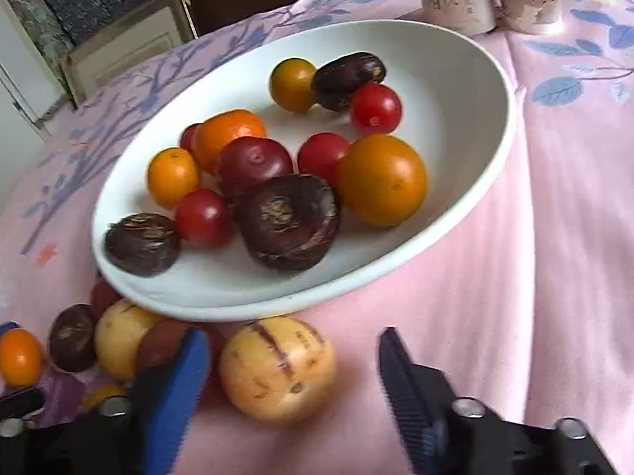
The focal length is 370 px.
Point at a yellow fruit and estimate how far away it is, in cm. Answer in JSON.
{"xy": [279, 367], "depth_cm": 10.7}
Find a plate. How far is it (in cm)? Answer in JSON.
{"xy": [491, 166], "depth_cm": 12.1}
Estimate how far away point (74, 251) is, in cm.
26.8
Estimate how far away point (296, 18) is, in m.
0.40
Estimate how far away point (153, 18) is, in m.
1.01
